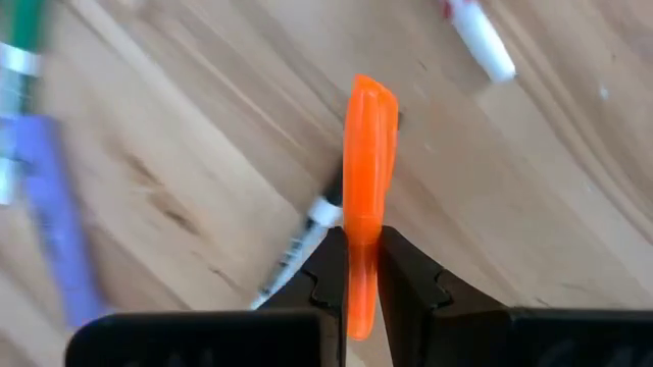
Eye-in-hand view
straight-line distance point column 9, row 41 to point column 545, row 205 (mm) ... 259
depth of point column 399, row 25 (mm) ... 131
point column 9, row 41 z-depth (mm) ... 160
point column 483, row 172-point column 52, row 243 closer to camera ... point column 483, row 172
